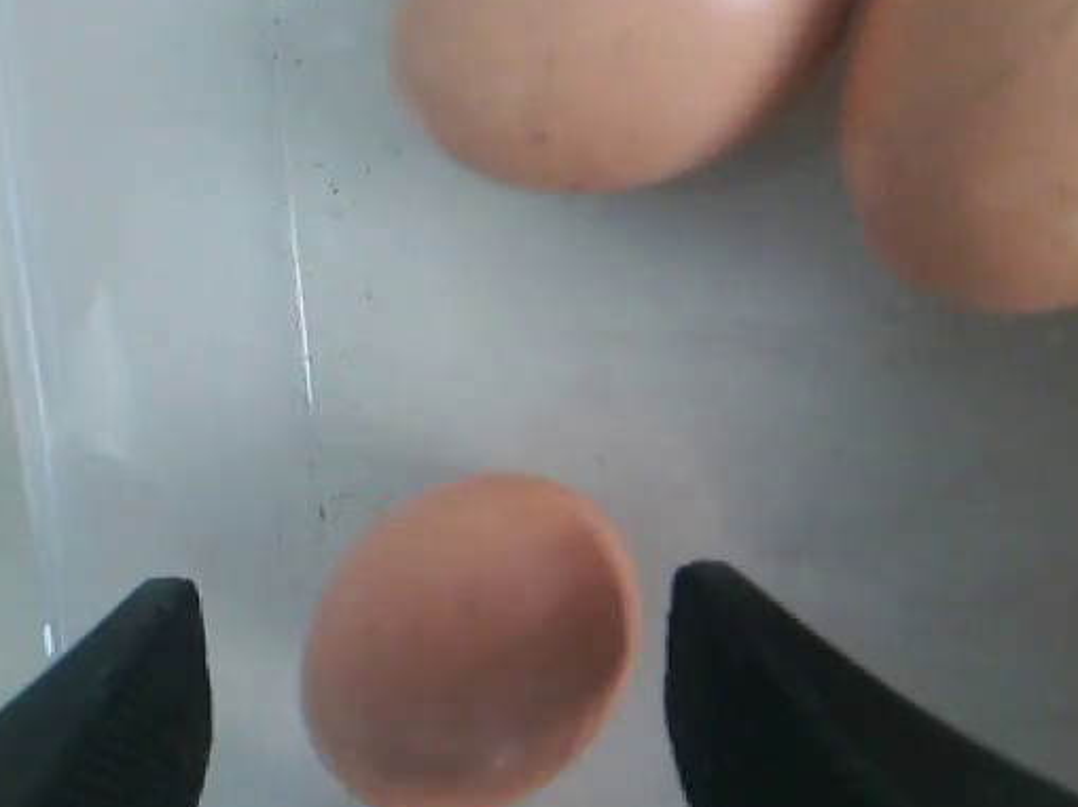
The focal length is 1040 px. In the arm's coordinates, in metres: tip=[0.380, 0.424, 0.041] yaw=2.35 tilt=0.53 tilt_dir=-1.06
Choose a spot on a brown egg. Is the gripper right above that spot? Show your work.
Brown egg: pixel (466, 642)
Going straight down, the gripper lands at: (502, 587)
Gap right in the picture ≈ -0.003 m
Gap up in the picture ≈ -0.006 m
Picture right, in the arm's axes = (cos(yaw), sin(yaw)) = (cos(2.35), sin(2.35)) = (-0.703, 0.711)
Picture up, in the arm's axes = (-sin(yaw), cos(yaw)) = (-0.711, -0.703)
Move = gap right × picture right + gap up × picture up = -0.003 × (-0.703, 0.711) + (-0.006) × (-0.711, -0.703) = (0.006, 0.002) m
Goal = tip + move = (0.380, 0.424) + (0.006, 0.002) = (0.386, 0.426) m
Distance to move = √(0.006² + 0.002²) = 0.006 m
Lined up (within 0.02 m)? 0.006 < 0.02, so yes
